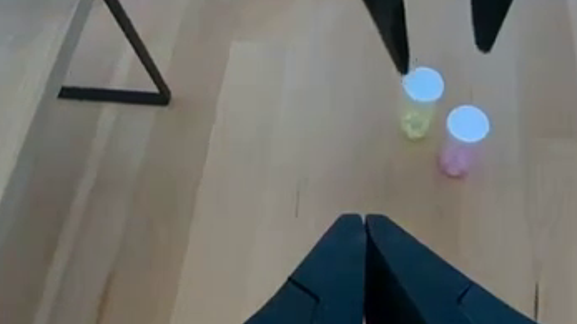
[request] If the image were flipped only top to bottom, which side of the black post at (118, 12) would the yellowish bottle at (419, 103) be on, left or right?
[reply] Right.
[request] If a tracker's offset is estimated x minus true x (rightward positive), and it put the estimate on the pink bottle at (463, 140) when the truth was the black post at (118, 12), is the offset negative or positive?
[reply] Positive.
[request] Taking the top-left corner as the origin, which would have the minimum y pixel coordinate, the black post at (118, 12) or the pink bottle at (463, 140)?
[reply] The black post.
